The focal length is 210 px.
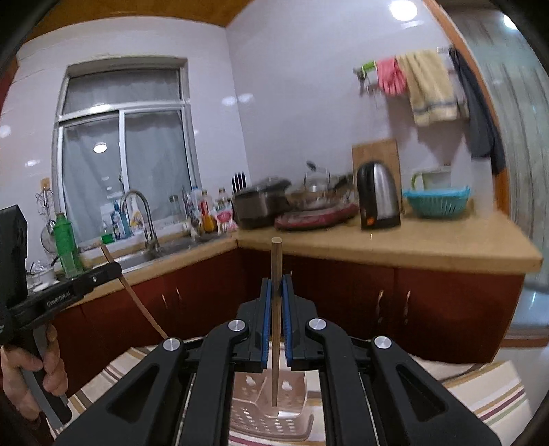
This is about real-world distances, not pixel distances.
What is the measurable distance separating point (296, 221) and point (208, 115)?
1248 mm

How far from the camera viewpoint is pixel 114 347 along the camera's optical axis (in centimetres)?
56.6

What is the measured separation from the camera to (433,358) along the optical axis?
39.4 centimetres

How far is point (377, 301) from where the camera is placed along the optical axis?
0.51 meters

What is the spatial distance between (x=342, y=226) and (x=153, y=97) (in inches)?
69.94

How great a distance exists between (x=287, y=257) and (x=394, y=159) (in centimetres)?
68.2

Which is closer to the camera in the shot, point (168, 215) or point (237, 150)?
point (168, 215)

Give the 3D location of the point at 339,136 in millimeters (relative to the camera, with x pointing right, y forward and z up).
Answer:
(353, 1056, 532)

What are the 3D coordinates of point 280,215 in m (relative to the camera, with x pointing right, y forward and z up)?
(0.024, 1.079, 0.080)

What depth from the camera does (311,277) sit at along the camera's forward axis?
694 millimetres

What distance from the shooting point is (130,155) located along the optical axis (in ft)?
3.96

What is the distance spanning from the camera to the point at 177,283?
0.79 metres

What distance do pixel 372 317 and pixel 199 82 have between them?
6.410 ft

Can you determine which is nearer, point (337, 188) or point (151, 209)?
point (337, 188)

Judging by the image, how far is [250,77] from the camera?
1405 millimetres

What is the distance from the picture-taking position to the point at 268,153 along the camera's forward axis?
1.50m

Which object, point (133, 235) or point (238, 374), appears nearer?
point (238, 374)
